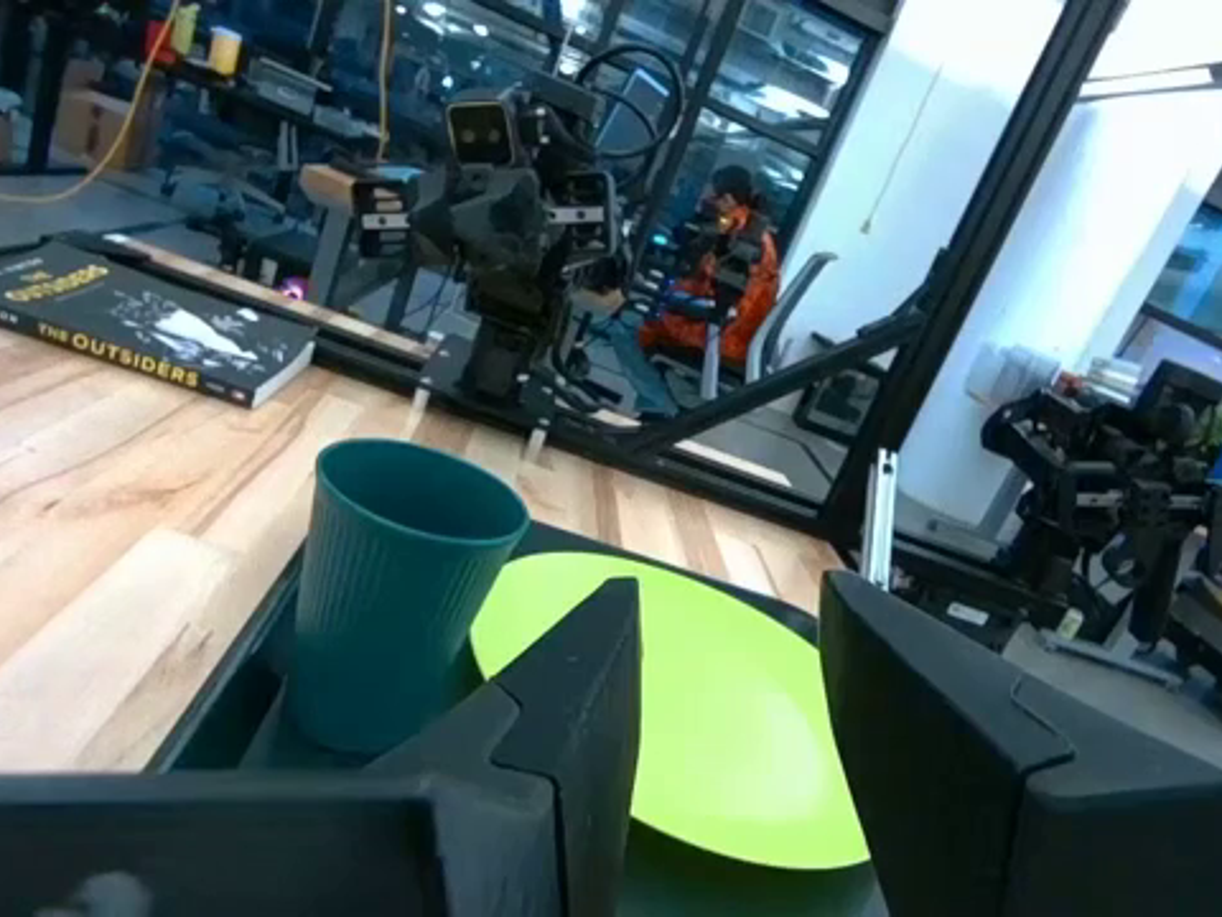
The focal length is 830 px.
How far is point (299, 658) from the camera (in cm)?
31.1
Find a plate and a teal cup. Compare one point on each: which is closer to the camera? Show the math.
Plate: pixel (737, 785), depth ~ 39.5 cm
Teal cup: pixel (380, 569), depth ~ 28.0 cm
Depths: 28.0 < 39.5
Answer: teal cup
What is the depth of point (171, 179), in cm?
373.3
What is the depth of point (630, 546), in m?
0.627
